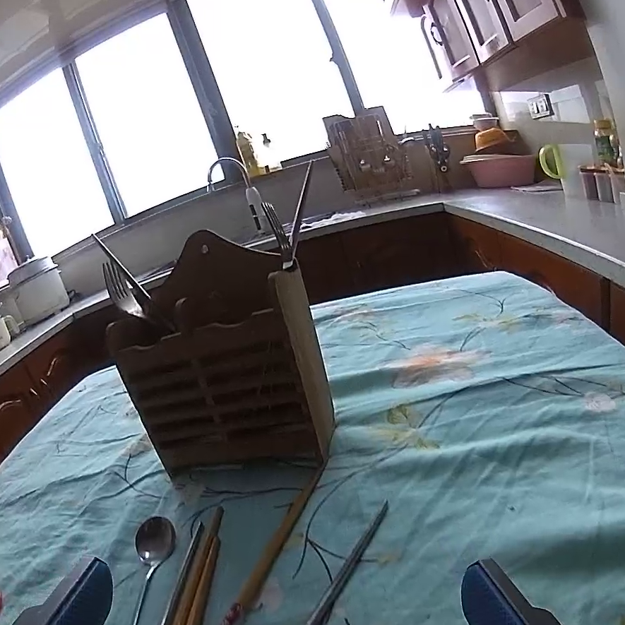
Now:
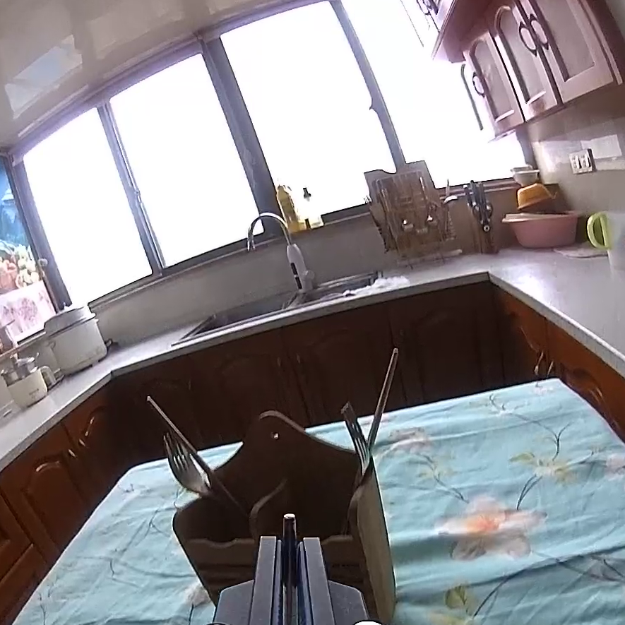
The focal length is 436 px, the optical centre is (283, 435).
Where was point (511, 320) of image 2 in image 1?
[466, 246]
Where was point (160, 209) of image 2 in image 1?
[123, 161]
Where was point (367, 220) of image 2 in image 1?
[326, 163]
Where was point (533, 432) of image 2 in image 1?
[477, 300]
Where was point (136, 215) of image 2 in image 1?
[99, 168]
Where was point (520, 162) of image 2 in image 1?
[480, 110]
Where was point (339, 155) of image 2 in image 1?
[300, 104]
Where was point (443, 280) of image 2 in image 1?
[399, 211]
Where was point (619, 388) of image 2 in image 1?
[567, 276]
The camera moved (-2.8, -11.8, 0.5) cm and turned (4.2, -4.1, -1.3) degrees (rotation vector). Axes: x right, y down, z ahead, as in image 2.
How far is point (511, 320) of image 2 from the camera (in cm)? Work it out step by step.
In image 1: (466, 246)
Lens distortion: too large to triangulate
Depth by eye ≈ 100.2 cm
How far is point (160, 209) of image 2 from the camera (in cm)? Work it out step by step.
In image 1: (123, 161)
Lens distortion: too large to triangulate
Depth by eye ≈ 180.8 cm
